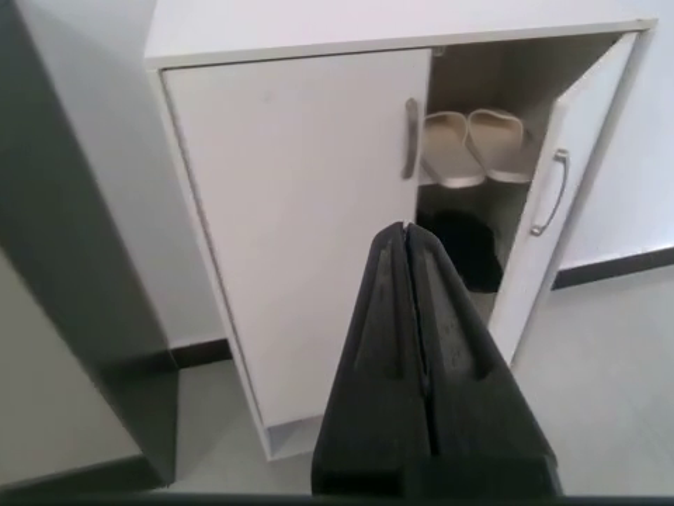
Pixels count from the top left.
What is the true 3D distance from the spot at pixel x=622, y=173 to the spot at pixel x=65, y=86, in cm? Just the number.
95.6
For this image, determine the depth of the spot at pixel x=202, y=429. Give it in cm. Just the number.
81.5
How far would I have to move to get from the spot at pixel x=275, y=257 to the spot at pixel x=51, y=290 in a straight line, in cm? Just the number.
23.8
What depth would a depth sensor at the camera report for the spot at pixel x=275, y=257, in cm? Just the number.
49.3
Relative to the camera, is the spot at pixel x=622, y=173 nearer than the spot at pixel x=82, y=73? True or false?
False
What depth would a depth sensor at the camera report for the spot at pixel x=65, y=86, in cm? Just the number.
58.0
